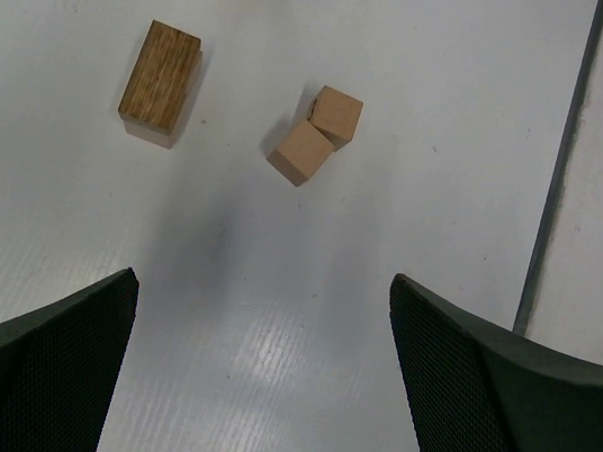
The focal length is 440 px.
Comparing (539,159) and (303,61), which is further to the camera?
(539,159)

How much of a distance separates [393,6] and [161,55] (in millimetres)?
198

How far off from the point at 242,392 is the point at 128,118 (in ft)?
0.613

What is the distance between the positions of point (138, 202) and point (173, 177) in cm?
2.8

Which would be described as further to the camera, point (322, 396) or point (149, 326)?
point (322, 396)

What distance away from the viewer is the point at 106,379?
0.402ft

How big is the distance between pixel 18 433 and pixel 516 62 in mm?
422

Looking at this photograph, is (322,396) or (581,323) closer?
(322,396)

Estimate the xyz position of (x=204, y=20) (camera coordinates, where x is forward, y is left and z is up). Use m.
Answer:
(0.305, 0.068, 0.144)

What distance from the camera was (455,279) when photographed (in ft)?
1.124

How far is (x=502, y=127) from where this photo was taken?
1.213ft

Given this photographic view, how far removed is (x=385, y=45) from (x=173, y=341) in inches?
10.56

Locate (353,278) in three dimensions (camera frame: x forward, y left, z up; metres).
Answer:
(0.319, -0.037, -0.038)

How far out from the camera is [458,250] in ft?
1.136

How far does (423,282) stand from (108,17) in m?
0.289

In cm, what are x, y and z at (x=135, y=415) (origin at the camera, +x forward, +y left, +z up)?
(26.7, 10.4, -11.8)

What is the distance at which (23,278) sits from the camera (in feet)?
0.840

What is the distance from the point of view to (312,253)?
311 millimetres

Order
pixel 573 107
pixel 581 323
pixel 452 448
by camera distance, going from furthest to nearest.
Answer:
pixel 573 107, pixel 581 323, pixel 452 448

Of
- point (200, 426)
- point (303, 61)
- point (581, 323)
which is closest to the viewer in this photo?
point (200, 426)

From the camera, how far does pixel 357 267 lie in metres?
0.320

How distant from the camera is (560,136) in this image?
1.271 feet

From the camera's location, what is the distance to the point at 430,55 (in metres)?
0.356
